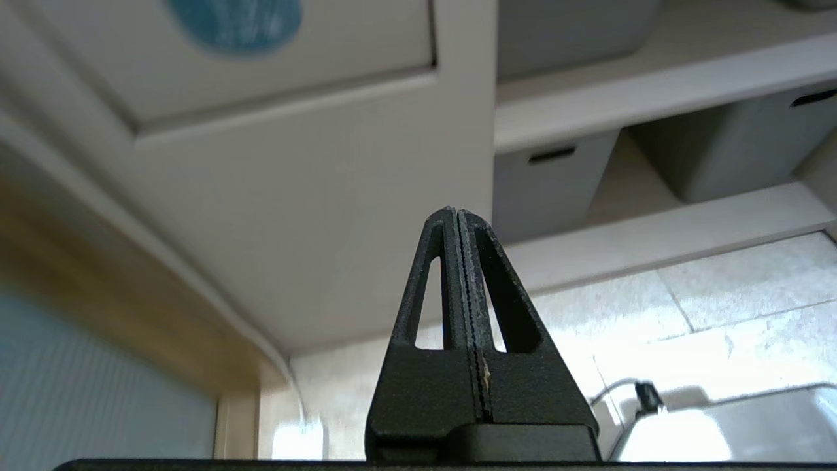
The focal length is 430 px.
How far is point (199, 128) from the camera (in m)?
0.393
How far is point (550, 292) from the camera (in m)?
0.851
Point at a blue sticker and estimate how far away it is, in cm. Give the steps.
Location: (239, 27)
Edge pixels: (184, 27), (298, 27)
Span in pixels = 298 − 184 = 114 px
Real span ≈ 8.6 cm
Distance = focal length × real span ÷ span in pixels = 430 × 8.6 ÷ 114 = 32.4 cm
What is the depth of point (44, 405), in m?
0.418
